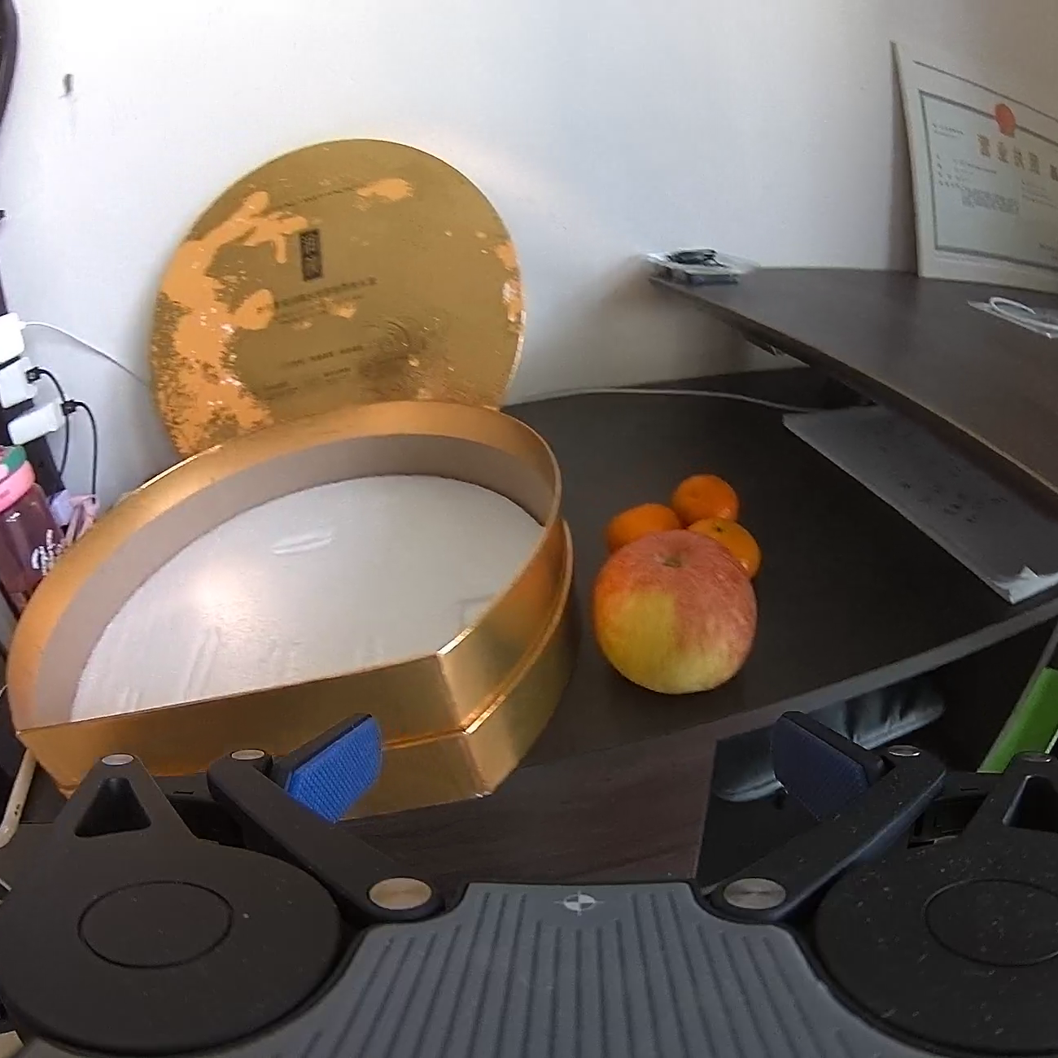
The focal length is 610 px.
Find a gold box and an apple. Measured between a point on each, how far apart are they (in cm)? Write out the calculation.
Gold box: at (458, 714), depth ≈ 22.6 cm
Apple: at (671, 596), depth ≈ 26.1 cm
Difference across the image ≈ 9.7 cm
Depth difference = 26.1 − 22.6 = 3.5 cm
Total distance = √(difference across the image² + depth difference²) = √(9.7² + 3.5²) = 10.3 cm
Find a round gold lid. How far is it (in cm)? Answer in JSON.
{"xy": [354, 273], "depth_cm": 44.3}
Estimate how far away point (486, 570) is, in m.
0.363
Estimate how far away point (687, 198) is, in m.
0.545
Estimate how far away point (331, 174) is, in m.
0.414
